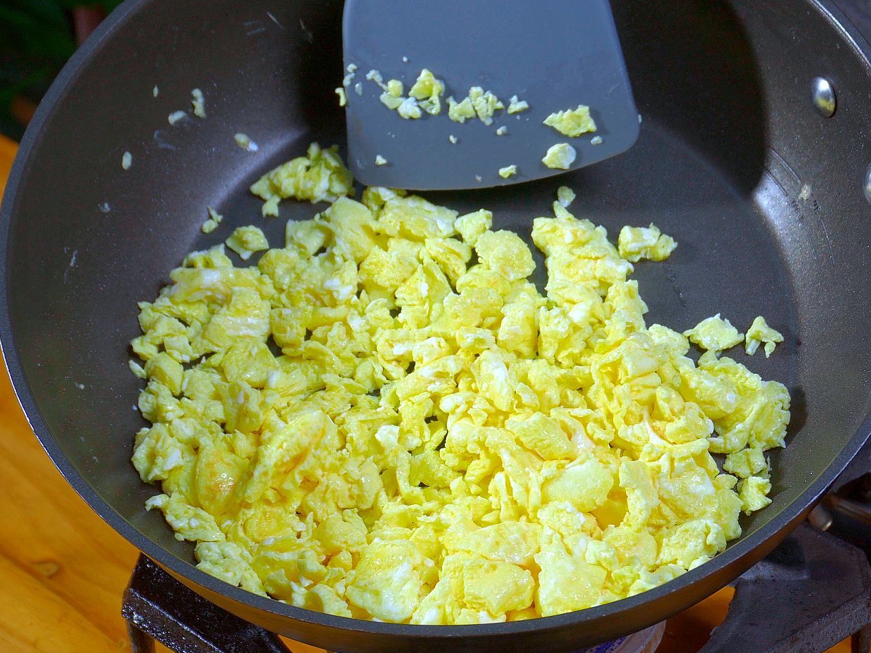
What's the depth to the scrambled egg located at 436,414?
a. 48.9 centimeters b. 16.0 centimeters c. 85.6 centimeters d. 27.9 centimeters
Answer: a. 48.9 centimeters
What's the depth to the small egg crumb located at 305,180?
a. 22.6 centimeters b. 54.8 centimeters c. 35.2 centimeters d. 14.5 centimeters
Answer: b. 54.8 centimeters
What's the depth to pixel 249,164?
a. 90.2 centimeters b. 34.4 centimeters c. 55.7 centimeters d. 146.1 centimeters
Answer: c. 55.7 centimeters
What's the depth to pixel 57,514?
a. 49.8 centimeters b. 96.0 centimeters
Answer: a. 49.8 centimeters
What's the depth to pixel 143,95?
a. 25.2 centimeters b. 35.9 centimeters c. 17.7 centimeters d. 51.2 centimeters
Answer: d. 51.2 centimeters
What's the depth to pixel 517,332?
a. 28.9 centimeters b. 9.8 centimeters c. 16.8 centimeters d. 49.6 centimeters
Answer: d. 49.6 centimeters
